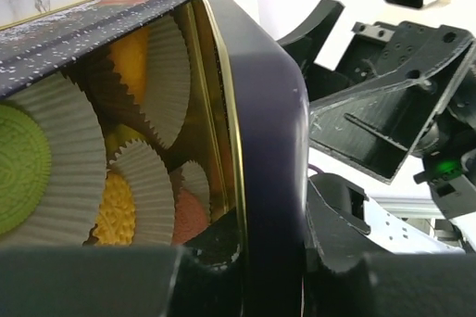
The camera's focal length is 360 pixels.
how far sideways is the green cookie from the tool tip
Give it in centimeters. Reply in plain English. To be in line with the green cookie, the fingertips should slide 9.2 centimetres to the left.
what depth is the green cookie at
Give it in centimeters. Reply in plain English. The camera is separated from the green cookie by 12.2 centimetres.
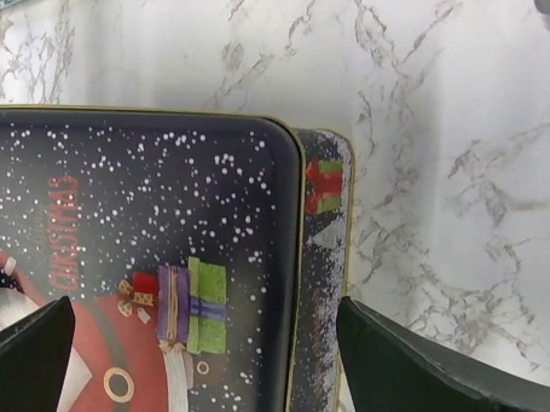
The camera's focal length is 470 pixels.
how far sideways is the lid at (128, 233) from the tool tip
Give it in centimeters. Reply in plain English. To be in line with the lid at (128, 233), the fingertips should slide 2.4 centimetres to the left.
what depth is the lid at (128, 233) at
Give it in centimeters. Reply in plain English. The camera is separated from the lid at (128, 233) by 15.6 centimetres.
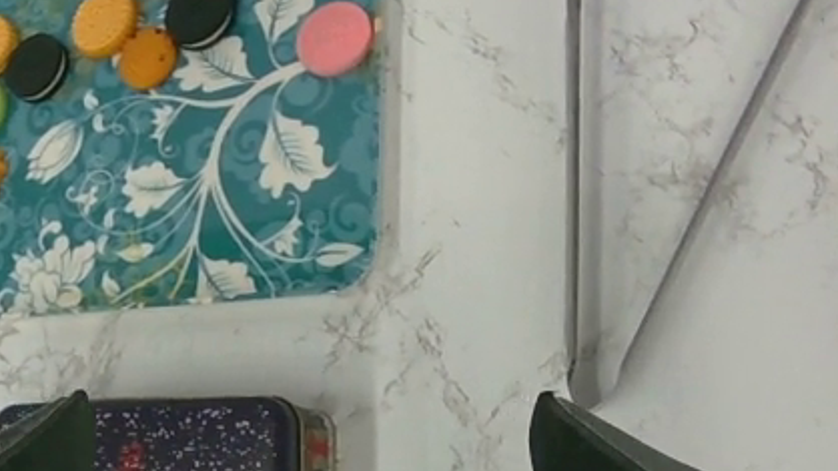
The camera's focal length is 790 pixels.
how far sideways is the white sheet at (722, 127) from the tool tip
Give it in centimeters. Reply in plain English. To be in line with the white sheet at (722, 127), the fingertips should slide 18.8 centimetres to the right.
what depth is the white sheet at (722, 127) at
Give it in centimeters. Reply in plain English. The camera is separated from the white sheet at (722, 127) by 35.4 centimetres.
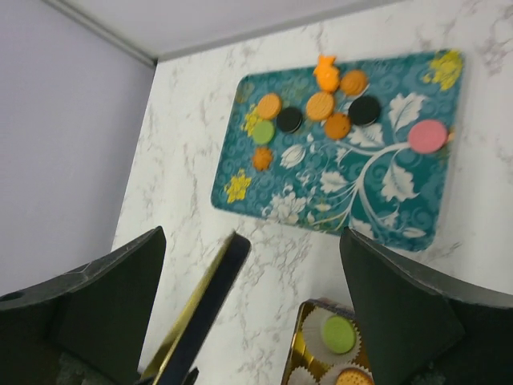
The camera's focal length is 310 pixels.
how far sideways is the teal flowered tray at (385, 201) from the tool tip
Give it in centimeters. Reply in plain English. To be in line with the teal flowered tray at (385, 201), the fingertips should slide 17.8 centimetres to the right.
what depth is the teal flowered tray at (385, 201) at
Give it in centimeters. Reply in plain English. The camera is separated from the teal flowered tray at (385, 201) by 41.9 centimetres.
